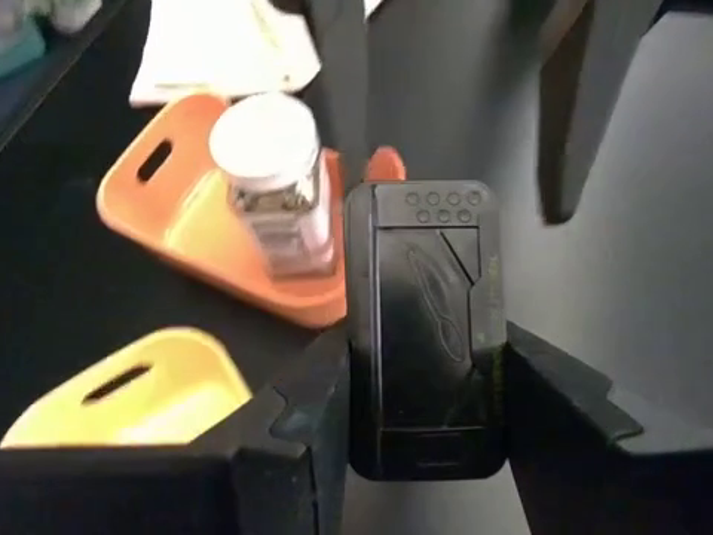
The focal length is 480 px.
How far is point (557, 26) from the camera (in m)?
0.13
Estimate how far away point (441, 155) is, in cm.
36.6
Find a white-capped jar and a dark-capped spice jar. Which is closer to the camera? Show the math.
White-capped jar: at (271, 177), depth ≈ 21.4 cm
Dark-capped spice jar: at (287, 216), depth ≈ 24.0 cm
Depths: 21.4 < 24.0
Closer to the camera: white-capped jar
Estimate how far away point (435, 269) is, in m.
0.10
